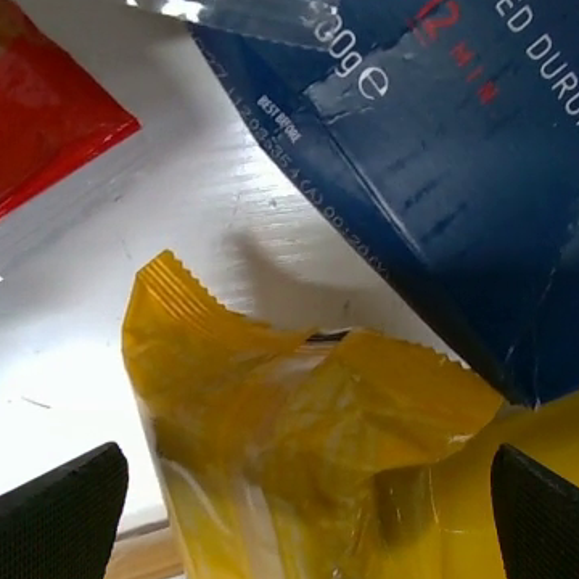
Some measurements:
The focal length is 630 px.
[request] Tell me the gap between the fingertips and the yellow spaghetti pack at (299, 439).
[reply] ~3.0 centimeters
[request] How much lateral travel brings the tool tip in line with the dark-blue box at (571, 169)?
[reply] right 4.4 centimeters
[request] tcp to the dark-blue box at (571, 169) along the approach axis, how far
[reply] ~0.7 centimeters
